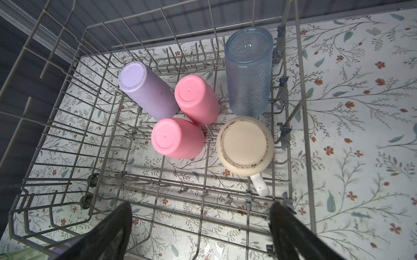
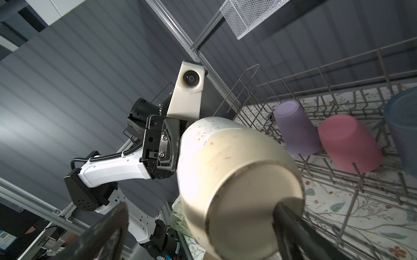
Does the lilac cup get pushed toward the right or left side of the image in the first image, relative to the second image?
left
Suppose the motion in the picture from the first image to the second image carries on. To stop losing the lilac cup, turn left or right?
right
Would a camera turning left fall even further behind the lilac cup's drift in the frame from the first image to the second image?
yes
